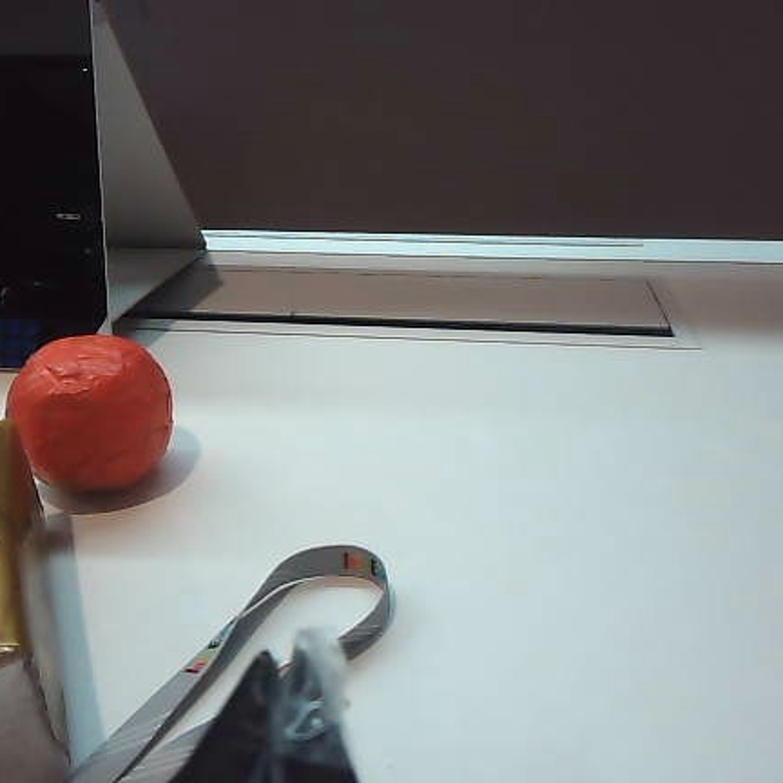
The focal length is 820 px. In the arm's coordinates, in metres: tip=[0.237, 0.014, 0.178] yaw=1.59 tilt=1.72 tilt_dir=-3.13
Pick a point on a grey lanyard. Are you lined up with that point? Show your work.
Grey lanyard: pixel (301, 593)
Going straight down, the gripper lands: below the picture
Error right in the picture ~ -0.021 m
Error up in the picture ~ 0.190 m
Picture right, in the arm's axes = (cos(yaw), sin(yaw)) = (cos(1.59), sin(1.59)) = (-0.019, 1.000)
Picture up, in the arm's axes = (-sin(yaw), cos(yaw)) = (-1.000, -0.019)
Move = error right * picture right + error up * picture up = -0.021 * (-0.019, 1.000) + 0.190 * (-1.000, -0.019) = (-0.190, -0.025) m
Goal = tip + move = (0.237, 0.014) + (-0.190, -0.025) = (0.047, -0.011) m
Distance to move = sqrt((-0.190)**2 + (-0.025)**2) = 0.192 m
Lined up (within 0.02 m)? 0.192 >= 0.02, so no
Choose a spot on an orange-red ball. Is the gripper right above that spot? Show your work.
Orange-red ball: pixel (91, 414)
Going straight down, the gripper lands: below the picture
Error right in the picture ~ -0.112 m
Error up in the picture ~ 0.238 m
Picture right, in the arm's axes = (cos(yaw), sin(yaw)) = (cos(1.59), sin(1.59)) = (-0.019, 1.000)
Picture up, in the arm's axes = (-sin(yaw), cos(yaw)) = (-1.000, -0.019)
Move = error right * picture right + error up * picture up = -0.112 * (-0.019, 1.000) + 0.238 * (-1.000, -0.019) = (-0.236, -0.117) m
Goal = tip + move = (0.237, 0.014) + (-0.236, -0.117) = (0.001, -0.103) m
Distance to move = sqrt((-0.236)**2 + (-0.117)**2) = 0.263 m
Lined up (within 0.02 m)? 0.263 >= 0.02, so no
